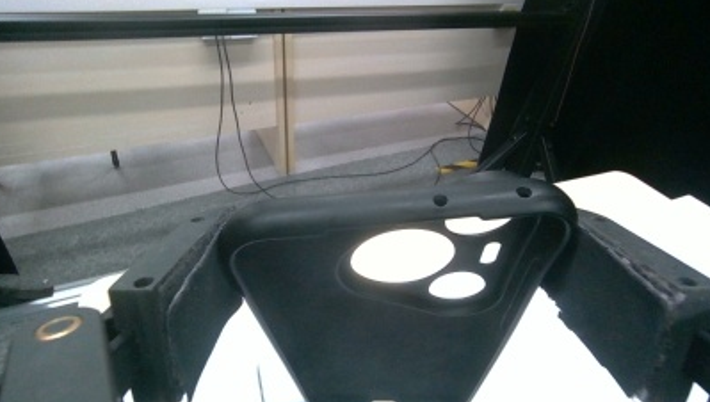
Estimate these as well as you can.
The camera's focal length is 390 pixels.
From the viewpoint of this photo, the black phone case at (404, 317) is 10.2 cm away.
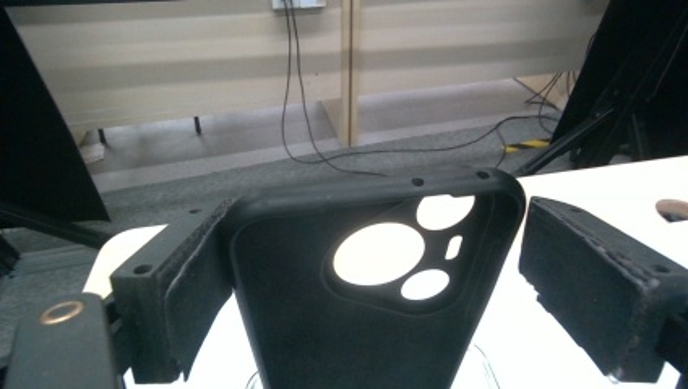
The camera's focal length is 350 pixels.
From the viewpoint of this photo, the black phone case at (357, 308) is 9.6 cm away.
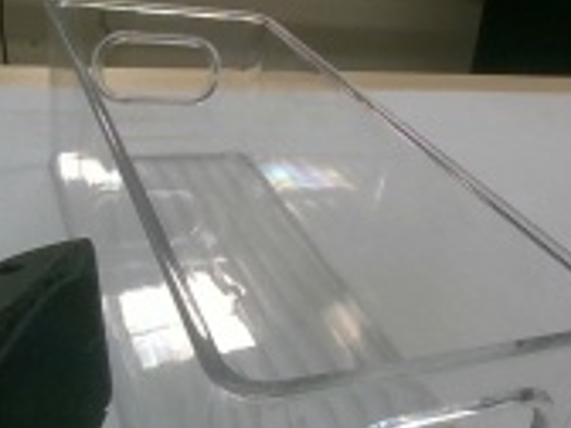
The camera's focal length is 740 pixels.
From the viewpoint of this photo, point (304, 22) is 180.6 cm away.
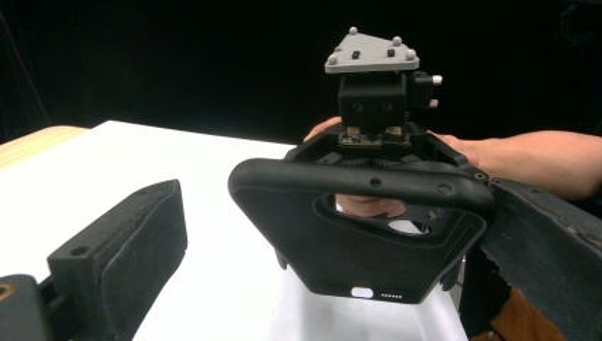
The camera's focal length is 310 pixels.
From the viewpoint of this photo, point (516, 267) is 7.2 cm away.
